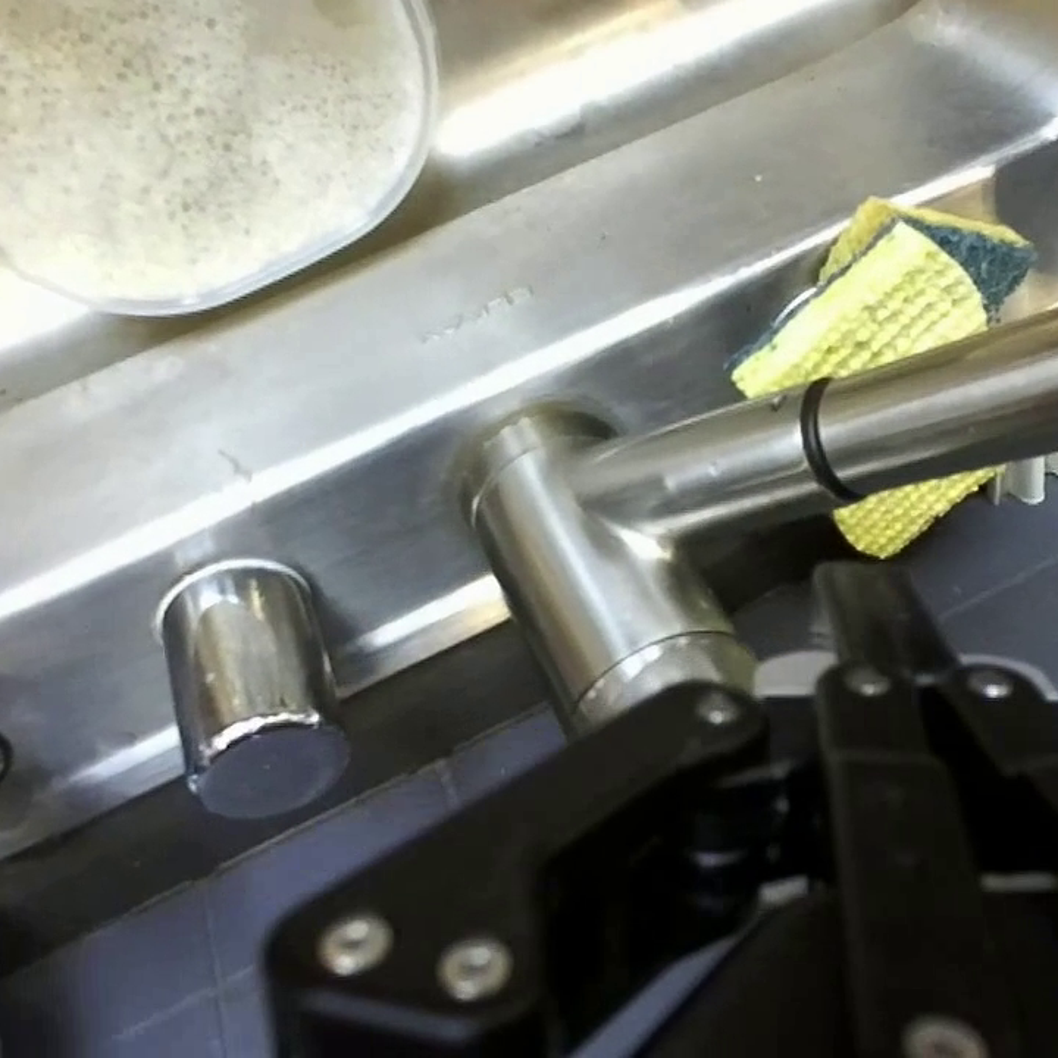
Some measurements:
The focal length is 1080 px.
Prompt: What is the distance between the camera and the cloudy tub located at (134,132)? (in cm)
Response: 31.5 cm, roughly.

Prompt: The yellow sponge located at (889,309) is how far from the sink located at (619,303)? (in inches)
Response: Somewhere around 3.3 in.

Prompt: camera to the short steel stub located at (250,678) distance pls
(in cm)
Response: Estimated at 29.3 cm.

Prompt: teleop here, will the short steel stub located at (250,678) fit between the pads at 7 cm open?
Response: yes

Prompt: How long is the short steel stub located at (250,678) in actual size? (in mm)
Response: Maybe 77 mm.

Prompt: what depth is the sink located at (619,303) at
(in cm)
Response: That's 33.5 cm.

